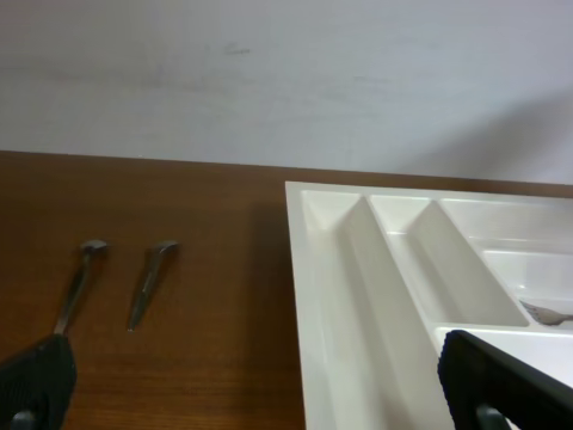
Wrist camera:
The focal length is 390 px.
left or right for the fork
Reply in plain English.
Horizontally, the fork is offset from the gripper to the right.
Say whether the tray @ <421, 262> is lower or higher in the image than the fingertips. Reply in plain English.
In the image, the tray @ <421, 262> appears higher than the fingertips.
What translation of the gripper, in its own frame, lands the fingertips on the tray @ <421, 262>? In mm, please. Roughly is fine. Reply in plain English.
The TCP reaches the tray @ <421, 262> after a tool-frame translation of 179 millimeters right, 162 millimeters down and 292 millimeters forward.
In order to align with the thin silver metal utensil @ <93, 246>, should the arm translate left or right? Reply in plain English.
To bring the tool in line with the thin silver metal utensil @ <93, 246>, nudge it left.
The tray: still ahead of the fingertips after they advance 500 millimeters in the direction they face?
No
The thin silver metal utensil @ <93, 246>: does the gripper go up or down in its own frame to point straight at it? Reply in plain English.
For pointing at the thin silver metal utensil @ <93, 246>, the required vertical shift in gripper coordinates is down.
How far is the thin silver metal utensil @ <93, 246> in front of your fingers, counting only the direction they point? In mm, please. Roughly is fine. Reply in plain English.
The approach-axis offset between the TCP and the thin silver metal utensil @ <93, 246> is 280 millimeters.
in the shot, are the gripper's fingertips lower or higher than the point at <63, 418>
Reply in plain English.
The gripper's fingertips are higher in the shot.
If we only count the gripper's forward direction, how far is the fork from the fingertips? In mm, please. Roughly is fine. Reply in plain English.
Counting only the direction the gripper points, the fork is ahead of the jaw tips by 209 millimeters.
